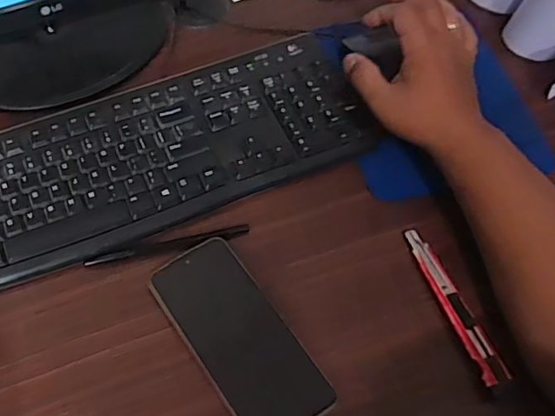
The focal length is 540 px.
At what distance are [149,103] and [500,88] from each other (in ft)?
1.151

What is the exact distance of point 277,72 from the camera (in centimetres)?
56.1

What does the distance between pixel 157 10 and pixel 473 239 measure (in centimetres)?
40.0

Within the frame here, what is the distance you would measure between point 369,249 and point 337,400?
14.1cm

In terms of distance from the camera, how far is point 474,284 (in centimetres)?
49.8

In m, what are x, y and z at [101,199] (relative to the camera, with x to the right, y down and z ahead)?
(-0.159, -0.008, 0.465)

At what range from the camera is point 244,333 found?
43.7cm

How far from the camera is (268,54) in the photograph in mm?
573

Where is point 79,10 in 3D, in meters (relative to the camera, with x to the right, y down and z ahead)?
(-0.222, -0.223, 0.584)

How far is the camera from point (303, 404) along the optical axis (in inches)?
16.34

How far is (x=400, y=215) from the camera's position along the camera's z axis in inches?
20.75

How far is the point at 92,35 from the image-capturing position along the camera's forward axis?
0.571 meters

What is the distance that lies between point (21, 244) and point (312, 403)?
272 mm

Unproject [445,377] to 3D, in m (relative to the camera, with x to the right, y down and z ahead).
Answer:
(0.124, 0.133, 0.459)

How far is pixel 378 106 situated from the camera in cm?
52.4

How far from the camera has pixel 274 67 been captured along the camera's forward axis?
56.5 cm

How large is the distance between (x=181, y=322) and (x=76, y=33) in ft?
1.131

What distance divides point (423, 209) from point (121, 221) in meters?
0.269
